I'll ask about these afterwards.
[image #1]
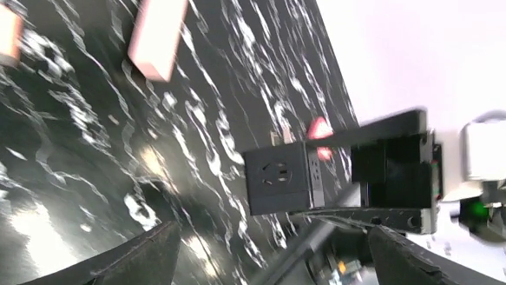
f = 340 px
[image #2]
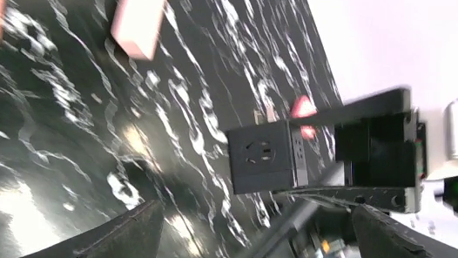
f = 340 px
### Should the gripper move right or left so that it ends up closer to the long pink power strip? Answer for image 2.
left

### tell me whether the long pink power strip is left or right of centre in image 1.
left

